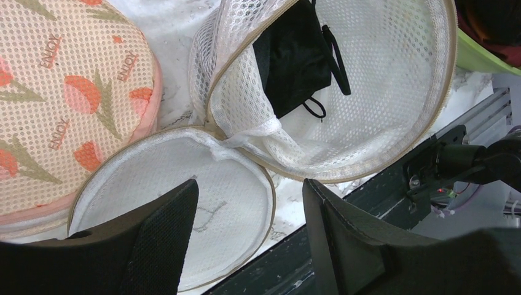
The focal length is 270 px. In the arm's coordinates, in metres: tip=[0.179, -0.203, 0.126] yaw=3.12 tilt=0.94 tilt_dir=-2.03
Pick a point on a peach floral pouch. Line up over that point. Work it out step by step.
Peach floral pouch: at (82, 87)
Where the gripper would land: (204, 169)
Gap right in the image ≈ -0.082 m
Gap up in the image ≈ 0.061 m
Image right, in the arm's axes = (cos(yaw), sin(yaw)) = (cos(3.12), sin(3.12)) = (-1.000, 0.022)
Image up, in the arm's axes = (-sin(yaw), cos(yaw)) = (-0.022, -1.000)
Move = gap right * image right + gap up * image up = -0.082 * (-1.000, 0.022) + 0.061 * (-0.022, -1.000) = (0.081, -0.063) m
New position = tip + move = (0.179, -0.203) + (0.081, -0.063) = (0.260, -0.266) m
Distance to move = sqrt(0.081^2 + (-0.063)^2) = 0.103 m
Already lined up (within 0.02 m)? 0.103 >= 0.02, so no
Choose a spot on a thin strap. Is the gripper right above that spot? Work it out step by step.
Thin strap: at (321, 117)
Where the gripper would land: (204, 169)
Gap right in the image ≈ 0.138 m
Gap up in the image ≈ 0.048 m
Image right, in the arm's axes = (cos(yaw), sin(yaw)) = (cos(3.12), sin(3.12)) = (-1.000, 0.022)
Image up, in the arm's axes = (-sin(yaw), cos(yaw)) = (-0.022, -1.000)
Move = gap right * image right + gap up * image up = 0.138 * (-1.000, 0.022) + 0.048 * (-0.022, -1.000) = (-0.139, -0.045) m
New position = tip + move = (0.179, -0.203) + (-0.139, -0.045) = (0.040, -0.248) m
Distance to move = sqrt((-0.139)^2 + (-0.045)^2) = 0.146 m
Lined up (within 0.02 m)? 0.146 >= 0.02, so no
